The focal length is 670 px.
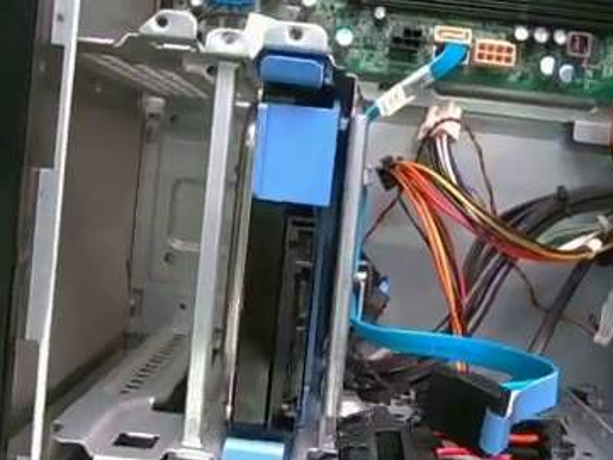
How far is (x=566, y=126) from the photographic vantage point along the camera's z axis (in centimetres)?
32.9

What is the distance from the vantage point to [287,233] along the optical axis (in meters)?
0.19

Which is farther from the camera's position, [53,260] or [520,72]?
[520,72]

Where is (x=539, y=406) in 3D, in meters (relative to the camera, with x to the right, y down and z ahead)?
(0.053, 0.040, 0.151)

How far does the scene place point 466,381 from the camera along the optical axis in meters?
0.14

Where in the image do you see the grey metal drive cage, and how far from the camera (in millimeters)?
[141,223], 345 millimeters

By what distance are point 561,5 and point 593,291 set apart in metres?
0.14

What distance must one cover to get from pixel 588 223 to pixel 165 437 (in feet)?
0.66

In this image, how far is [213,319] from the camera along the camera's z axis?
0.632 ft

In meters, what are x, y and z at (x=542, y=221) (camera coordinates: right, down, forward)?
(0.101, -0.004, 0.283)

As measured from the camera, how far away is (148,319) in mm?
347

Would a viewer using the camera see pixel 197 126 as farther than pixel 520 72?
Yes

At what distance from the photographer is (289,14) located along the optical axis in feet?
1.05

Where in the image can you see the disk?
(289, 291)

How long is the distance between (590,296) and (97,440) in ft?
0.82

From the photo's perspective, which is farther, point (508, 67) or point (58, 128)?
point (508, 67)

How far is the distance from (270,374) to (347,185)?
0.190 feet

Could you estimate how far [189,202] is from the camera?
34.5cm

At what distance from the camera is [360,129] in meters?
0.19
